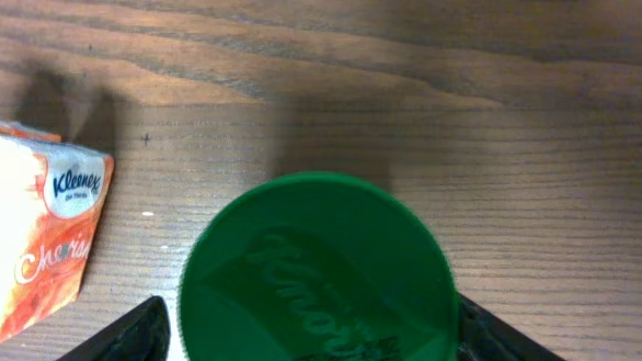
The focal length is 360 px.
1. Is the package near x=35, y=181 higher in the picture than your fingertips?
yes
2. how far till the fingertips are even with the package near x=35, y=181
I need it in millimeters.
~39mm
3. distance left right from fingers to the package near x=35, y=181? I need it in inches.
4in to the left
